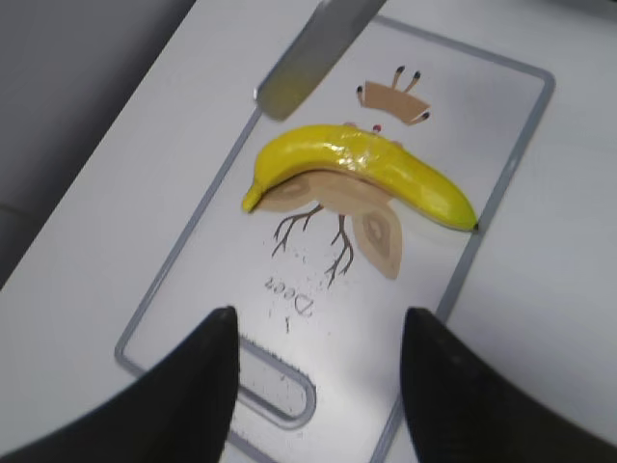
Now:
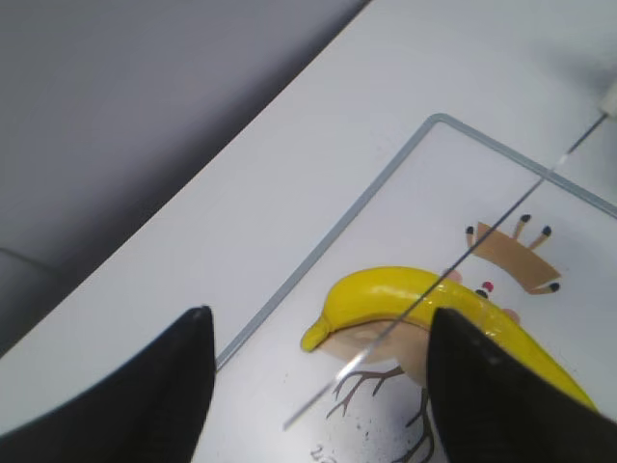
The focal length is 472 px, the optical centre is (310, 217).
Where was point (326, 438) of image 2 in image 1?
[274, 270]
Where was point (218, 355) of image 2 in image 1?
[180, 235]
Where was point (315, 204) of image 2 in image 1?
[234, 99]
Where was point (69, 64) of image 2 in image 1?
out of view
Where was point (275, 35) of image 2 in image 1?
out of view
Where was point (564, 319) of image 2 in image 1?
[436, 138]
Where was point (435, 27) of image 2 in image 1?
out of view
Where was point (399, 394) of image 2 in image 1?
[323, 224]
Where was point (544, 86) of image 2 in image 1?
out of view
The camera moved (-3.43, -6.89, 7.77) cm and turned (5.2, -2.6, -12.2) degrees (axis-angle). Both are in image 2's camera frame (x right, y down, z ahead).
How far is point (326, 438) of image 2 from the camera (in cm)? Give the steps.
Match in image 1: (274, 270)
Lens distortion: small
Without the rotation = (274, 270) rotated by (-5.2, 2.6, 12.2) degrees = (280, 307)
Parallax in y = 307 − 438 = -131 px
Pixels from centre = 307 − 217 = 90 px
Depth = (focal length × move down − pixels from centre × move ahead) / parallax = (472 × (-6.89) − 90 × 7.77) / (-131) = (-3252.08 − 699.3) / (-131) = -3951.38 / (-131) = 30.2 cm
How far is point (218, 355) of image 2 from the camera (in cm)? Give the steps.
Match in image 1: (180, 235)
Lens distortion: small
Without the rotation = (180, 235) rotated by (-5.2, 2.6, 12.2) degrees = (197, 252)
Parallax in y = 252 − 355 = -103 px
Pixels from centre = 252 − 217 = 35 px
Depth = (focal length × move down − pixels from centre × move ahead) / parallax = (472 × (-6.89) − 35 × 7.77) / (-103) = (-3252.08 − 271.95) / (-103) = -3524.03 / (-103) = 34.2 cm
